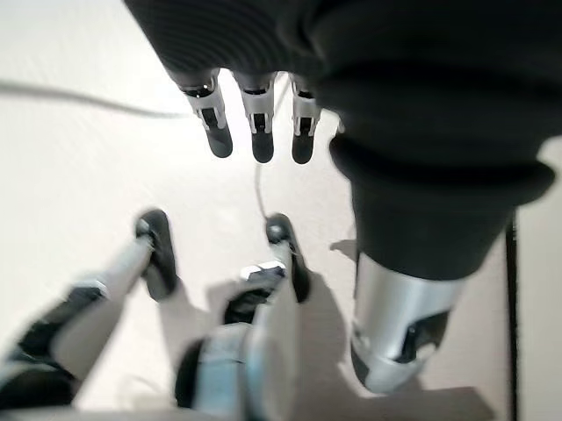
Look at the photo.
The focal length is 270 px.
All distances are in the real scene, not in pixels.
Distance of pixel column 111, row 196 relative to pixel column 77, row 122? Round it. Approximately 17 cm
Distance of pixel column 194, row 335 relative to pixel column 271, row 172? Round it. Approximately 41 cm
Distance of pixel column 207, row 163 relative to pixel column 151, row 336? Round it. Approximately 42 cm
